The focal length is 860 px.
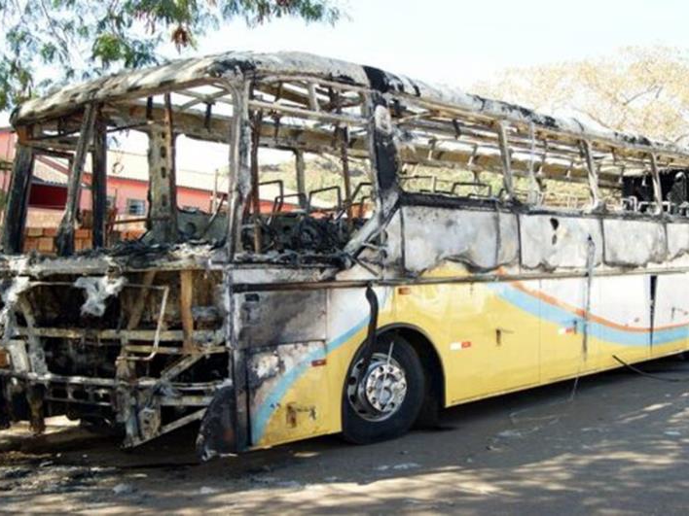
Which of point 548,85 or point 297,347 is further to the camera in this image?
point 548,85

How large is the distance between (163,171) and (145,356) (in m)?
2.23

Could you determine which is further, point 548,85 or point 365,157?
point 548,85

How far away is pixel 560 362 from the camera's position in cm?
882

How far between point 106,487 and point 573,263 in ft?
17.5

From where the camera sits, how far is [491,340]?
7862 mm

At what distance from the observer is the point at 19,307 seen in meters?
6.62

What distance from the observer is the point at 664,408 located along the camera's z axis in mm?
8413

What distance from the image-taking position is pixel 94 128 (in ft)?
22.8

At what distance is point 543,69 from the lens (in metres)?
33.6

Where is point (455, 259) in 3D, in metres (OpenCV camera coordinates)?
(0.97, 0.02, 7.43)

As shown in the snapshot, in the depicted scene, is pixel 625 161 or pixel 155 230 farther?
pixel 625 161

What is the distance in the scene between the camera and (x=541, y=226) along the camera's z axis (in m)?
8.48

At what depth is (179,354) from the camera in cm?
579

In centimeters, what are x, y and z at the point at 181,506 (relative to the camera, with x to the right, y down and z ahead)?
(-98, 150, 518)

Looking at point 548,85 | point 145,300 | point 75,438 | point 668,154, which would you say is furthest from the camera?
point 548,85

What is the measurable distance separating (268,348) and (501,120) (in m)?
3.68

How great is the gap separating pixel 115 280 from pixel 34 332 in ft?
3.66

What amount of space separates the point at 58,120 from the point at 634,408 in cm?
606

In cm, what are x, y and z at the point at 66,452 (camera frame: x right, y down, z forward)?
(-226, 159, 701)

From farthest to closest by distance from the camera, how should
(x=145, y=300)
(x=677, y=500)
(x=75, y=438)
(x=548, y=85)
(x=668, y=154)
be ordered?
(x=548, y=85)
(x=668, y=154)
(x=75, y=438)
(x=145, y=300)
(x=677, y=500)

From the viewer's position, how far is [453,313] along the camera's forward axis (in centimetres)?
744

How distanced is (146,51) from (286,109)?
499 cm
